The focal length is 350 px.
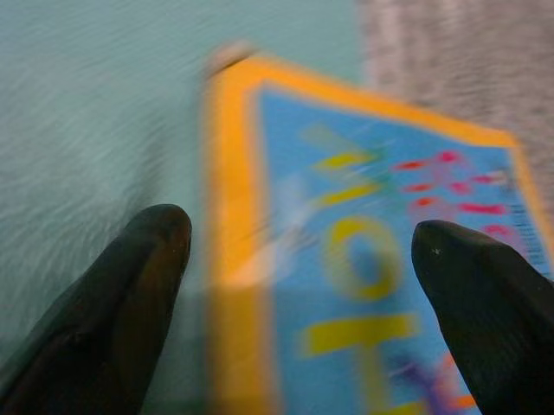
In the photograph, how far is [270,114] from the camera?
122 millimetres

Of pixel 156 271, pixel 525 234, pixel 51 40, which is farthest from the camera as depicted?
pixel 525 234

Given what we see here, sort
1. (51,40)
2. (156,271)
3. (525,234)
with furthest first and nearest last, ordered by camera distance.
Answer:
(525,234) → (51,40) → (156,271)

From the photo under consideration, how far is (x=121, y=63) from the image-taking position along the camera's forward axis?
111 millimetres

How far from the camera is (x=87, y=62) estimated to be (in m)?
0.106

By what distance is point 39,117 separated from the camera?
0.301 feet

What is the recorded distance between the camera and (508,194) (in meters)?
0.176

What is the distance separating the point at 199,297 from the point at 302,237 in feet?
0.119

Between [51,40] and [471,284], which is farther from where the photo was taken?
[51,40]

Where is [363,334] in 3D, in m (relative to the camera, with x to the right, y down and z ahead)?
(0.025, 0.039, 0.108)

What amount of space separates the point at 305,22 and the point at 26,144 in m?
0.120

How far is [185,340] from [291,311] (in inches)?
1.18

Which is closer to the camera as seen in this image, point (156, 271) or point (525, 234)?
point (156, 271)

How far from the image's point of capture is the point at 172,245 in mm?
82

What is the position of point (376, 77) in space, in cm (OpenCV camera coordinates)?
(4.5, -6.1, 16.5)

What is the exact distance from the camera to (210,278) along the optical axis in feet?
0.326

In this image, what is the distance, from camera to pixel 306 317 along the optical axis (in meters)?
0.103

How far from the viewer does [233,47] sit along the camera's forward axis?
0.427ft

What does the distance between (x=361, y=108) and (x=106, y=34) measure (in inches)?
3.84

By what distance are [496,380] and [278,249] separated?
0.201 feet

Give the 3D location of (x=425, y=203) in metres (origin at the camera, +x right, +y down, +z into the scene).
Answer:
(0.059, -0.002, 0.144)

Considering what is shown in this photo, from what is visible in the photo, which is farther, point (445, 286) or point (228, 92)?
point (228, 92)

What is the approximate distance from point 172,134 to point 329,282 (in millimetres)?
67
